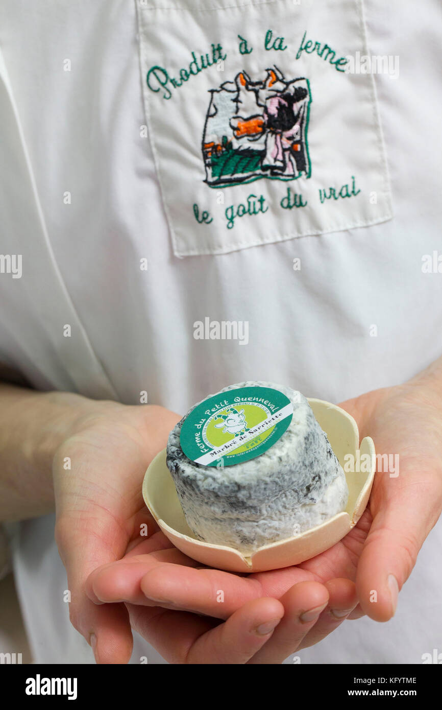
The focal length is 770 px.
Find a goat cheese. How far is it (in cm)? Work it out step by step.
Pixel: (262, 484)
Opposite edges: (182, 507), (338, 462)
Span in the image = √((338 − 182)² + (507 − 462)²) = 162 px
Physical span ≈ 6.6 cm
Distance from the camera = focal length × physical span ÷ span in the image = 770 × 6.6 ÷ 162 = 31.4 cm
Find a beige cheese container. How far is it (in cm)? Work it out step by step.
Pixel: (283, 548)
Opposite edges: (168, 537), (374, 469)
Span in the image = √((374 − 168)² + (537 − 469)²) = 217 px
Physical span ≈ 9.2 cm
Distance from the camera = focal length × physical span ÷ span in the image = 770 × 9.2 ÷ 217 = 32.6 cm
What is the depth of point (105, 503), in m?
0.333
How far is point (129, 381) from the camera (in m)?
0.441
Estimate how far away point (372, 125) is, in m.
0.382
